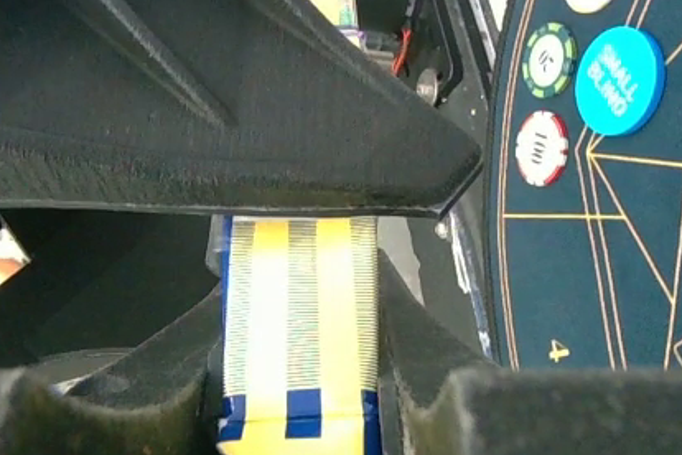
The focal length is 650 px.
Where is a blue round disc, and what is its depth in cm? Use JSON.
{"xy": [620, 79], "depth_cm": 29.4}
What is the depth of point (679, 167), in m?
0.27
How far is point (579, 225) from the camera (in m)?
0.32
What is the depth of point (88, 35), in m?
0.10
